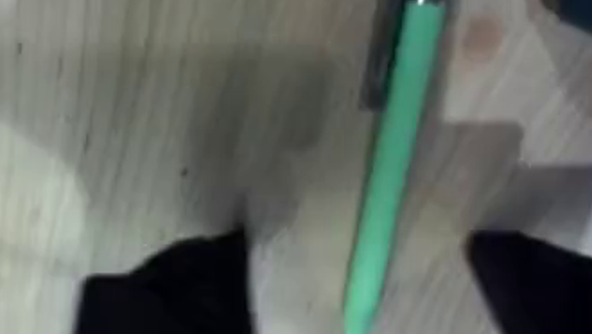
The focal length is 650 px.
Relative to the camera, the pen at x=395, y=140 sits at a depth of 18.7 centimeters.
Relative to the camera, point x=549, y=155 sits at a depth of 20.5 centimeters.
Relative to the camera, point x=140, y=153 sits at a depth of 18.5 centimeters.
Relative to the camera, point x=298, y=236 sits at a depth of 20.5 centimeters.
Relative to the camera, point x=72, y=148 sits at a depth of 18.1 centimeters.
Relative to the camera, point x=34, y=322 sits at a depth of 20.6 centimeters.
